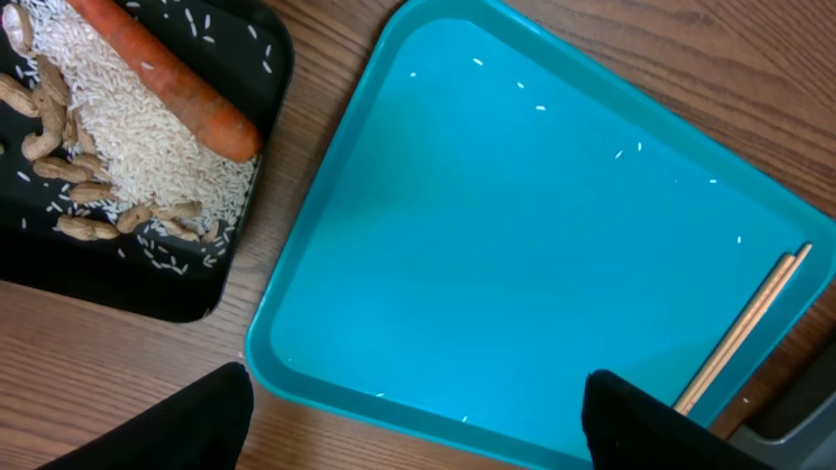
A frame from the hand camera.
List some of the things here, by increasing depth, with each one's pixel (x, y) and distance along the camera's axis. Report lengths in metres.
peanut: [52, 81]; 0.222 m
orange carrot: [216, 123]; 0.225 m
peanut: [51, 167]; 0.238 m
black tray: [241, 48]; 0.239 m
peanut: [92, 162]; 0.239 m
white rice: [150, 158]; 0.244 m
peanut: [84, 192]; 0.247 m
peanut: [81, 229]; 0.253 m
peanut: [129, 219]; 0.259 m
peanut: [192, 209]; 0.262 m
peanut: [175, 229]; 0.266 m
blue tray: [494, 219]; 0.304 m
wooden chopstick: [788, 265]; 0.355 m

